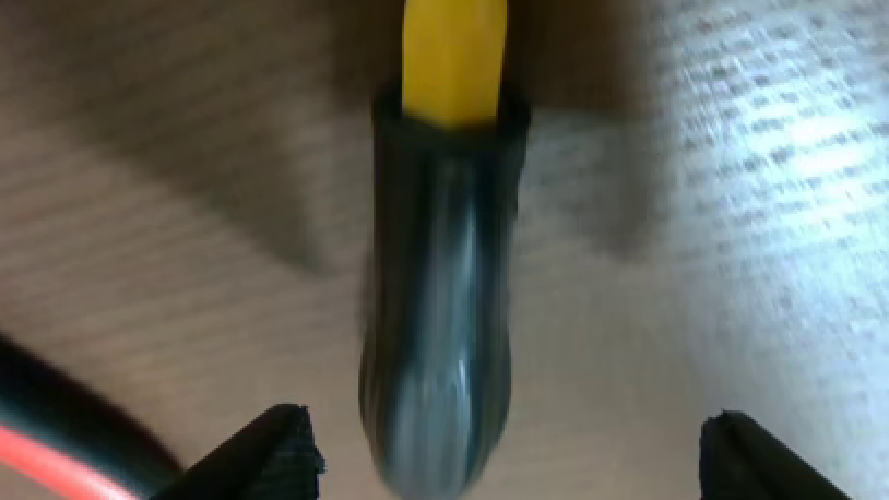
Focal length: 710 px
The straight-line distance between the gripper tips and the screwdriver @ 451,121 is 0.05 m.
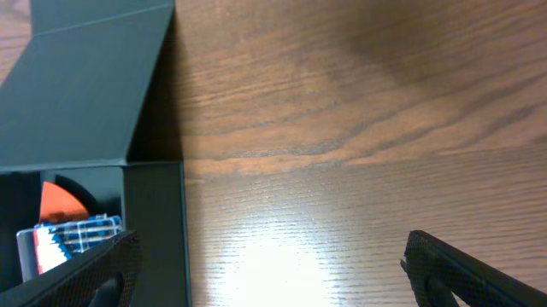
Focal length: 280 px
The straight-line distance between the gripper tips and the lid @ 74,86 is 0.29 m.
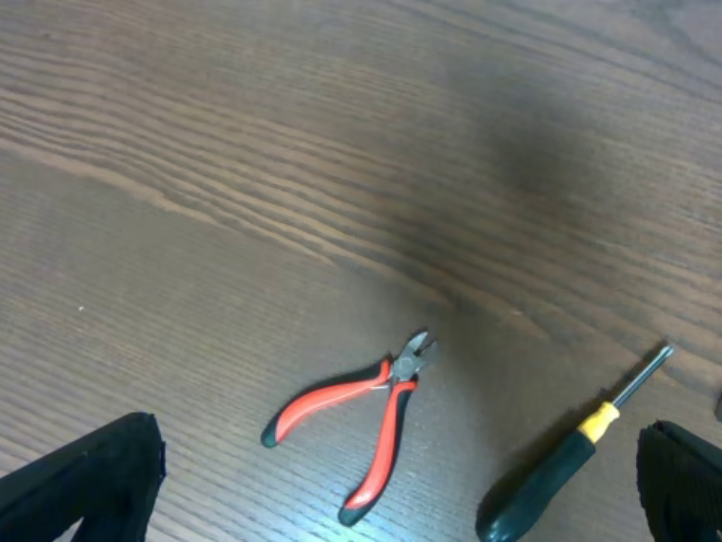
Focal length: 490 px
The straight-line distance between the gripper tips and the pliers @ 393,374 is 0.19 m.
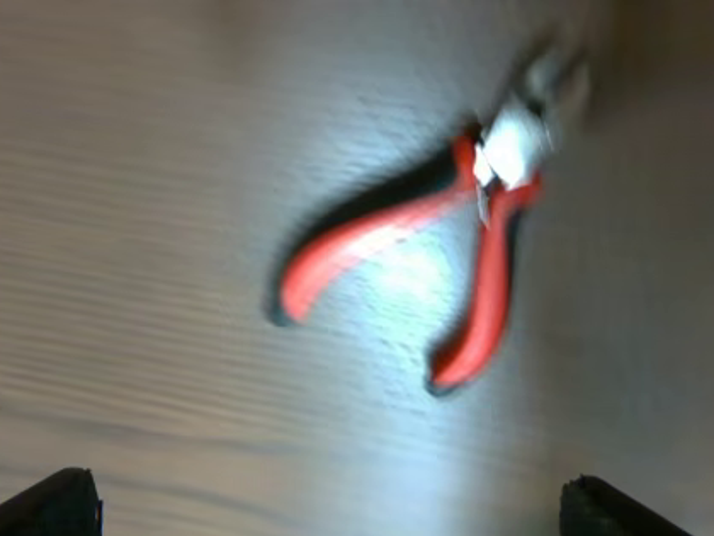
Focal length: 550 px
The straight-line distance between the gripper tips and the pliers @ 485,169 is 0.09 m.
